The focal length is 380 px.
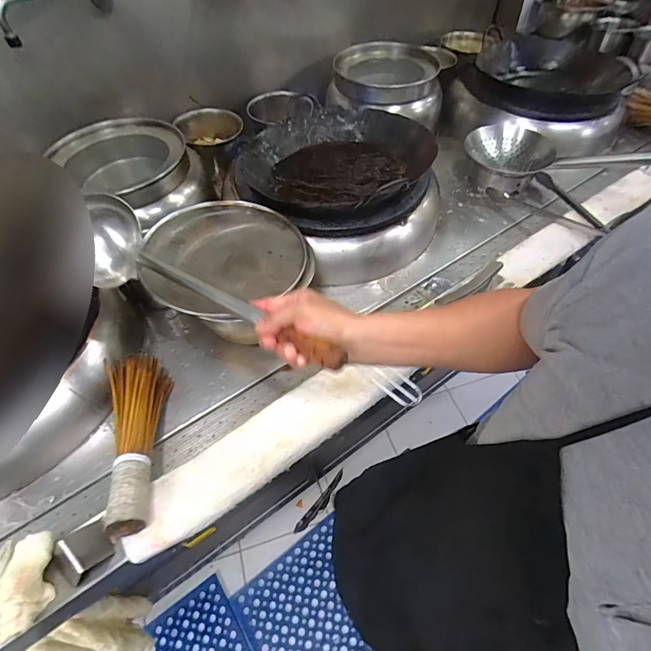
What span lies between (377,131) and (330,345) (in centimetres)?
81.6

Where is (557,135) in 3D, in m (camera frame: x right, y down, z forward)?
(0.650, -0.534, 1.058)

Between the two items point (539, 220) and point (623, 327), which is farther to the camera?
point (539, 220)

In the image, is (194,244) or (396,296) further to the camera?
(396,296)

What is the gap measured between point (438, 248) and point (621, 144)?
73.8 centimetres

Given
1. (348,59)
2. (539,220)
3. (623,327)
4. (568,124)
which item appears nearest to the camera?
(623,327)

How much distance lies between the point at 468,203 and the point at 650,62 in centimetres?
83.0

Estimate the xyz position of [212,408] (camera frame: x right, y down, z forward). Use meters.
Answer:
(-0.206, 0.151, 0.686)

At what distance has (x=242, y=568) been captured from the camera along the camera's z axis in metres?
1.176

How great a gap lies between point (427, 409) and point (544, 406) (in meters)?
1.288

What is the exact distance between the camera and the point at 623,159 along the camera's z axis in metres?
0.893

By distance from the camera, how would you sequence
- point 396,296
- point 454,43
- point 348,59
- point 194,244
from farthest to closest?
point 454,43, point 348,59, point 396,296, point 194,244

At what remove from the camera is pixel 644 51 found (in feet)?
3.866

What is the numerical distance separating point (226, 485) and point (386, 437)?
0.948 metres

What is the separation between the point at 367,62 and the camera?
1194 mm

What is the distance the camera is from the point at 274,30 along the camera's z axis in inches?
47.72

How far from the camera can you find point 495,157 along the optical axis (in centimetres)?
105.7

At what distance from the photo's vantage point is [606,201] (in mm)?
927

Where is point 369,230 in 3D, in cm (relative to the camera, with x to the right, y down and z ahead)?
(9.3, -20.2, 80.3)

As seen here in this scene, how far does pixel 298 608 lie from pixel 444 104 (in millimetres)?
1572

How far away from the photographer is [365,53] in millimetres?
1211

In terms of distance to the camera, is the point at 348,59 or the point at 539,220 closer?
the point at 539,220

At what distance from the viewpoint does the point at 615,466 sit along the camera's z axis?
0.612 feet
